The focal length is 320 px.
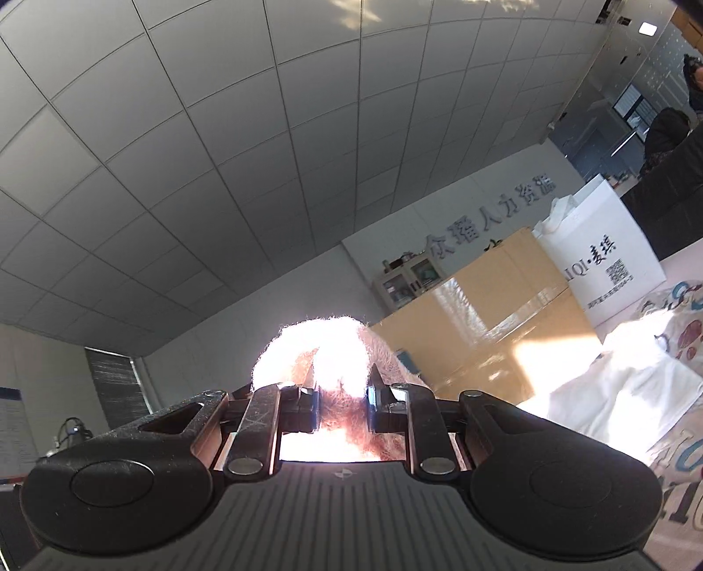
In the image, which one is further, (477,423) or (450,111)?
(450,111)

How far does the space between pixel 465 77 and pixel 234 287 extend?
3572mm

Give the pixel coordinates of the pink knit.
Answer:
(325, 352)

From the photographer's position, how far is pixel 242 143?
209.7 centimetres

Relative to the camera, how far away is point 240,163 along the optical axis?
2.269m

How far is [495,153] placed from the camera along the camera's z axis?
4.415 metres

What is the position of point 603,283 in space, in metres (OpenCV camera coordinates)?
(0.548, -0.019, 0.522)

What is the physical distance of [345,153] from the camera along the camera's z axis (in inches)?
112.13

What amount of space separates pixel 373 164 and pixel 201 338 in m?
3.162

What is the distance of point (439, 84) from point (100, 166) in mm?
2813

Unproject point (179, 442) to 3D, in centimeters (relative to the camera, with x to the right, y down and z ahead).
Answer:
(-3.5, 3.3, 6.0)

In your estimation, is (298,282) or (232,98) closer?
(232,98)

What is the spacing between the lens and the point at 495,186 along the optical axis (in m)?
4.606

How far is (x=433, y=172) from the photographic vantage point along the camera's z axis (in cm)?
408.6

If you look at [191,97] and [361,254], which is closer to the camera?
[191,97]

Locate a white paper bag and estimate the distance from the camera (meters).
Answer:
[602, 259], 0.507 meters

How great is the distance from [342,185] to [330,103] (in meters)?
1.182

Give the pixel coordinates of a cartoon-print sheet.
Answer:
(676, 352)

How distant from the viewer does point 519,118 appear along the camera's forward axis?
12.254 feet

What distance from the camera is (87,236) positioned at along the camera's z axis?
1875mm
